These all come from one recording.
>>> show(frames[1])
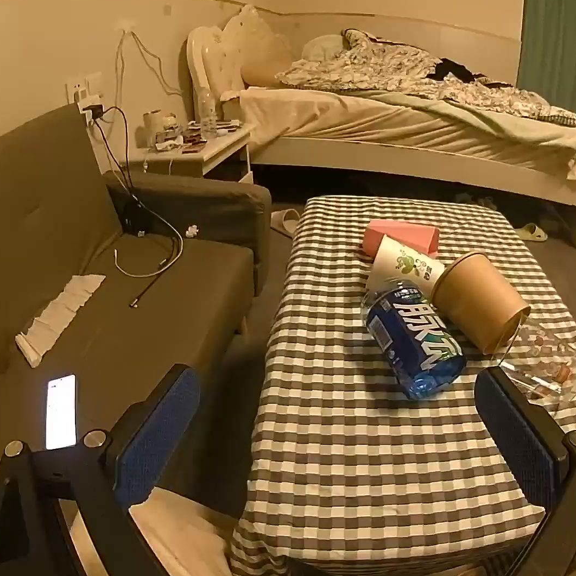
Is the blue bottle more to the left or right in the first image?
right
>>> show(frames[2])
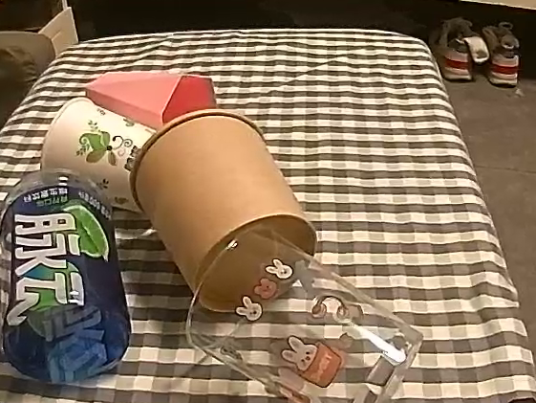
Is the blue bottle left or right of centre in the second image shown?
left
